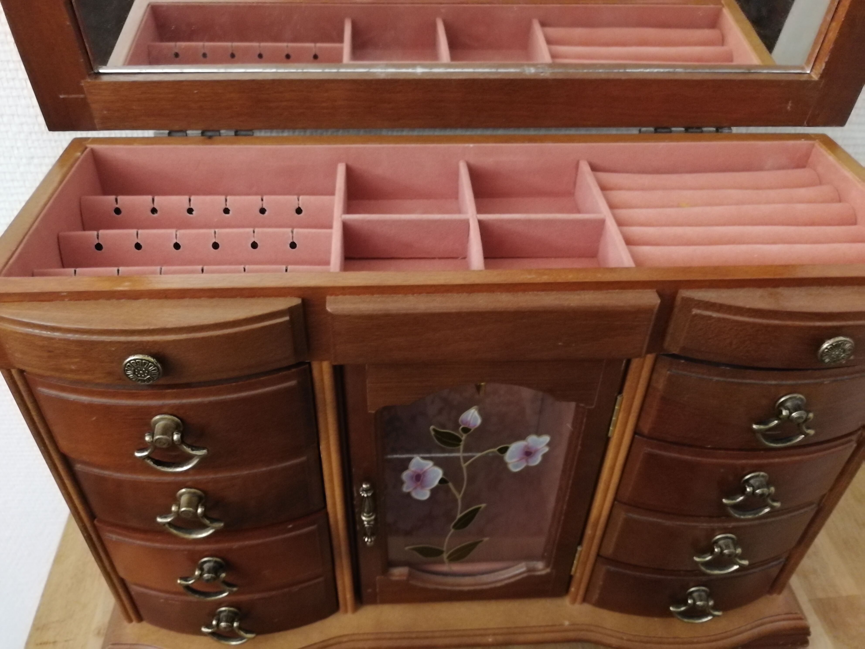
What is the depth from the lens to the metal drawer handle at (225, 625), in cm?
34.7
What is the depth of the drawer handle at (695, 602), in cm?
36.0
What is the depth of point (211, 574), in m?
0.31
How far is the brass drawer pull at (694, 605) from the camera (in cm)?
36.0
